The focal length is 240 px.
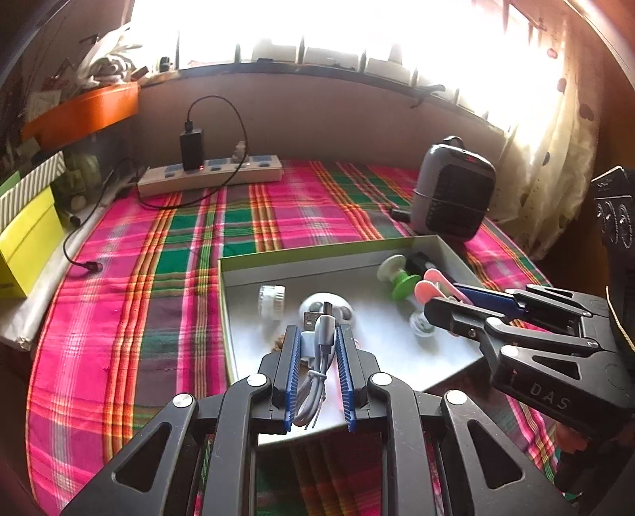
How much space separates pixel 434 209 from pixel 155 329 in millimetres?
336

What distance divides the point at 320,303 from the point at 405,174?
0.483m

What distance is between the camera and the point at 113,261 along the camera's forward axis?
0.688 feet

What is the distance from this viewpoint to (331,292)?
223 mm

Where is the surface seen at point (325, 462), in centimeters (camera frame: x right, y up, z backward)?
(0.5, -12.1, -11.9)

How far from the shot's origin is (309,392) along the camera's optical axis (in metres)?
0.103

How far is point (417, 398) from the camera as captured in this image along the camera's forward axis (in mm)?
70

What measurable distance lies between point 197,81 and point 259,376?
559mm

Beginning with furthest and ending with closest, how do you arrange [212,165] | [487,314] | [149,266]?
[212,165]
[149,266]
[487,314]

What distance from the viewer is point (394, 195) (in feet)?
1.370

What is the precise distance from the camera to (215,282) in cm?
21.4

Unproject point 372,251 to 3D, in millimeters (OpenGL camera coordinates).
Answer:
(56, 19, -242)

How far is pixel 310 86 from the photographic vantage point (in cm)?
41.2

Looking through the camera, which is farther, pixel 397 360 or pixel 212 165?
pixel 212 165

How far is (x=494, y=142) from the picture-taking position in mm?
547

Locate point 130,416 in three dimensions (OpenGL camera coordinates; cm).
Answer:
(-13.3, -10.4, -11.1)

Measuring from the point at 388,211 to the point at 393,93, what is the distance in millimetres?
333

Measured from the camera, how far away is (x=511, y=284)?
274 millimetres

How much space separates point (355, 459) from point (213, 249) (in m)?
0.234

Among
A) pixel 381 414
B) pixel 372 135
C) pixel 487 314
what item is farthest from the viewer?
pixel 372 135

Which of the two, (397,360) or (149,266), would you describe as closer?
(397,360)

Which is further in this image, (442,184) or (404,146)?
(404,146)

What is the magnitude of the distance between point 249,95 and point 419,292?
0.499m
